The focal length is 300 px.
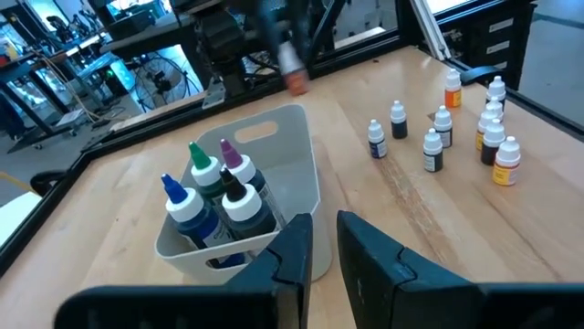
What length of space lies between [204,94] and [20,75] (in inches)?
160.98

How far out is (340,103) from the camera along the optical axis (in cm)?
50.1

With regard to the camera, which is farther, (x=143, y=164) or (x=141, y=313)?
(x=143, y=164)

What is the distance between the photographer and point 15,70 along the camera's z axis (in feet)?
11.029

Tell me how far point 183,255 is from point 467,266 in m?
0.221

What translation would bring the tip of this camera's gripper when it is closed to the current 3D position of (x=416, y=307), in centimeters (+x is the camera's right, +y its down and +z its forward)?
(1.1, 0.5, -5.8)

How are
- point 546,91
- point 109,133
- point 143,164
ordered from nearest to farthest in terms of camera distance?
1. point 143,164
2. point 109,133
3. point 546,91

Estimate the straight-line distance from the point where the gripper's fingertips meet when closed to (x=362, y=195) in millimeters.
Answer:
226

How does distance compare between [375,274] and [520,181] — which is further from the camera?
[520,181]

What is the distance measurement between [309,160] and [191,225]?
0.194 m

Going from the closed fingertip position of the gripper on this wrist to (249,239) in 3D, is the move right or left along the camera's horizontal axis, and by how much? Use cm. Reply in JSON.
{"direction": "left", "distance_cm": 4.3}

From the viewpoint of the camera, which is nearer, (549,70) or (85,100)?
(549,70)

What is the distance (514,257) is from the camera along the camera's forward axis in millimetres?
228

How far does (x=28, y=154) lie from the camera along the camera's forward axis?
11.495 feet

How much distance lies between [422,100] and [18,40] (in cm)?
475.9

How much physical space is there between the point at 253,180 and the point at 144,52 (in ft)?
3.400

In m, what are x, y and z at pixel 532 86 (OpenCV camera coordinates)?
(1.407, -0.482, 1.728)

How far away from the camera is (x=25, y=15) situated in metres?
3.456

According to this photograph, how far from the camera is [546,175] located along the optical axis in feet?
0.898

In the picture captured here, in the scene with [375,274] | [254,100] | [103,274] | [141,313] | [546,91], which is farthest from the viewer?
[546,91]

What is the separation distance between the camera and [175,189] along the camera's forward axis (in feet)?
0.789

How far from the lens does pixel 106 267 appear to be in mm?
366

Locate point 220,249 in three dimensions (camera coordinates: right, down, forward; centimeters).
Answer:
(-5.4, 6.0, 21.7)

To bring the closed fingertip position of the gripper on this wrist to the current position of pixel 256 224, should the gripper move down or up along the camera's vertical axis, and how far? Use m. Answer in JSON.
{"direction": "down", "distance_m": 0.025}

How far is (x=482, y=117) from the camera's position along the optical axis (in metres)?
0.302

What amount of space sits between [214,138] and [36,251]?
1.120 feet

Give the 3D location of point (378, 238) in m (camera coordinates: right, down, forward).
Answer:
(0.023, 0.019, 0.081)
